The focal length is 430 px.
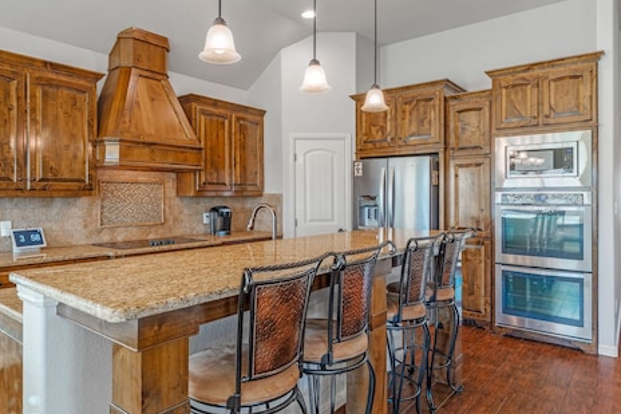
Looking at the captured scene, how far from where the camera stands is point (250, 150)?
5.16 m

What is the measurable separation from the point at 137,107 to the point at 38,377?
9.60 ft

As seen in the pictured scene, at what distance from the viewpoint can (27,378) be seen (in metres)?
1.42

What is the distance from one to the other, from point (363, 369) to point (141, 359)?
1272 mm

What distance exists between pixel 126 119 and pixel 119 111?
92mm

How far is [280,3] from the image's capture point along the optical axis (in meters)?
4.32

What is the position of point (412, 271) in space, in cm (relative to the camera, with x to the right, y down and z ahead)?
(54, 34, 236)

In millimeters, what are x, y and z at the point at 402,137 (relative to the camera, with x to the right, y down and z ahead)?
(994, -768, 4766)

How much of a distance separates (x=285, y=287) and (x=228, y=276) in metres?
0.23

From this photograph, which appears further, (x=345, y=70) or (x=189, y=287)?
(x=345, y=70)

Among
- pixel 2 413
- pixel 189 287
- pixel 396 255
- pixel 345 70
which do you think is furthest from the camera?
pixel 345 70

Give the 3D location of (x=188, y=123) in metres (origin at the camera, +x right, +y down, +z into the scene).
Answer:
(-1.25, -0.85, 4.26)

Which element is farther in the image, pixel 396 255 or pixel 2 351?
pixel 396 255

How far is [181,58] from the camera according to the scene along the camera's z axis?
176 inches

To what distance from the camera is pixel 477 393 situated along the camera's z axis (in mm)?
3064

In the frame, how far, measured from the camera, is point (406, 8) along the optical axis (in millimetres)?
4556

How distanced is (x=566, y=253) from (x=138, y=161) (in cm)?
392

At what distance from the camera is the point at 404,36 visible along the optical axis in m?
5.35

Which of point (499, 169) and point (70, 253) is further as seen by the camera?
point (499, 169)

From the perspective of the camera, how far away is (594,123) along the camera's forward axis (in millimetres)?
3812

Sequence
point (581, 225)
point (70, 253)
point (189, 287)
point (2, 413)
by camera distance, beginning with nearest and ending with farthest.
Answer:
1. point (189, 287)
2. point (2, 413)
3. point (70, 253)
4. point (581, 225)

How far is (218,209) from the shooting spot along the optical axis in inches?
192

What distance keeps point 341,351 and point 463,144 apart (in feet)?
10.8
